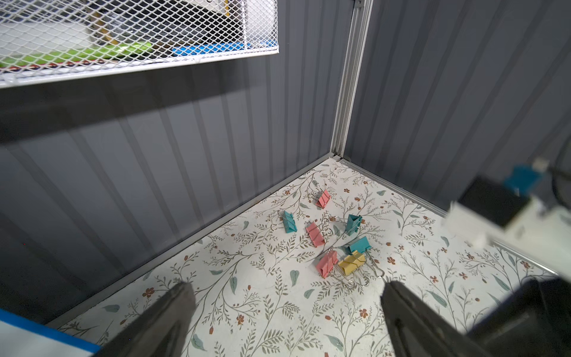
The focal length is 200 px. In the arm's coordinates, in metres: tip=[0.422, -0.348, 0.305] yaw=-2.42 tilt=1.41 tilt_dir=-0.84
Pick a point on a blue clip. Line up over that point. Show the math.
Blue clip: at (290, 227)
Spot straight below the gripper: below the picture
Offset right in the picture ≈ 0.001 m
Offset up in the picture ≈ 0.267 m
Picture right, in the arm's axes = (cos(yaw), sin(yaw)) = (cos(-2.42), sin(-2.42)) = (-0.751, -0.661)
Picture up, in the arm's axes = (-sin(yaw), cos(yaw)) = (0.661, -0.751)
Move = offset right × picture right + offset up × picture up = 0.001 × (-0.751, -0.661) + 0.267 × (0.661, -0.751) = (0.176, -0.201) m
Target = tip + move = (0.422, -0.348) + (0.176, -0.201) = (0.598, -0.549) m
Distance to move = √(0.176² + (-0.201)²) = 0.267 m
Lined up before the move (within 0.02 m)? 0.267 ≥ 0.02, so no
